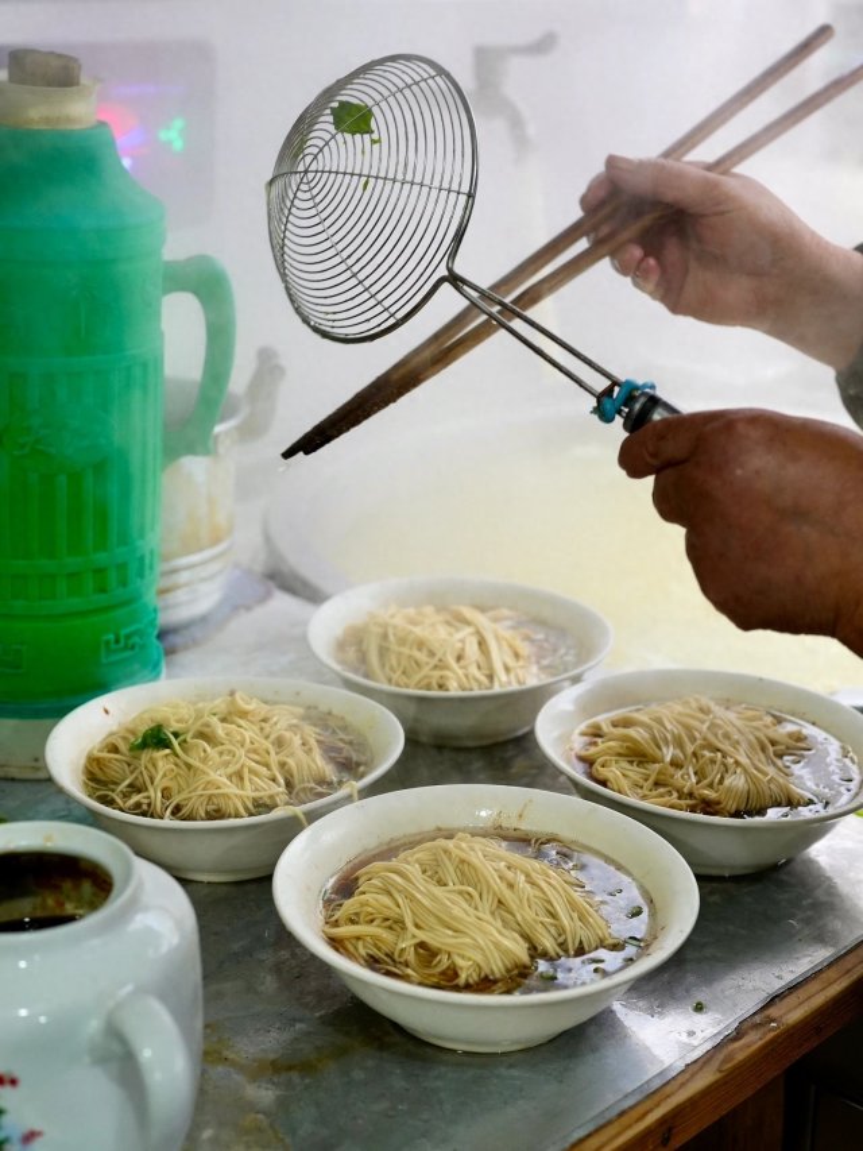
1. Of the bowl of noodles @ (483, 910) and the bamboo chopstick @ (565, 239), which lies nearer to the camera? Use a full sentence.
In the comparison between the bowl of noodles @ (483, 910) and the bamboo chopstick @ (565, 239), the closer to the camera is the bowl of noodles.
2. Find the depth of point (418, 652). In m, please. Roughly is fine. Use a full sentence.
Point (418, 652) has a depth from the camera of 1.24m.
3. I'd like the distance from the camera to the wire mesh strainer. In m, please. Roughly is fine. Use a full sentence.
Looking through the camera, the wire mesh strainer is about 1.13m away.
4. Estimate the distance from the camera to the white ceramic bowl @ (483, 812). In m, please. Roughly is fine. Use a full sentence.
The white ceramic bowl @ (483, 812) is at a depth of 1.04m.
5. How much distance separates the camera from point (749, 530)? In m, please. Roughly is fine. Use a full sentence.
The camera depth at point (749, 530) is 1.02m.
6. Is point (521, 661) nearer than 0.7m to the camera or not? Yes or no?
no
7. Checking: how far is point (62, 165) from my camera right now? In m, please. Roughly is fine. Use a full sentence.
The distance between the lens and point (62, 165) is 1.11m.
